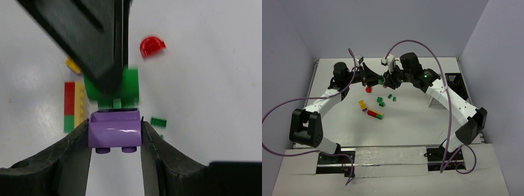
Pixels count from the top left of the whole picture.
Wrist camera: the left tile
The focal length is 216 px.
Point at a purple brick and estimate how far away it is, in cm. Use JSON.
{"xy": [114, 128], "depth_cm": 12.6}
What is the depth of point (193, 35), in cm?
46.4
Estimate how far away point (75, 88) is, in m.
0.406
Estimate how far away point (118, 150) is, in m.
0.419
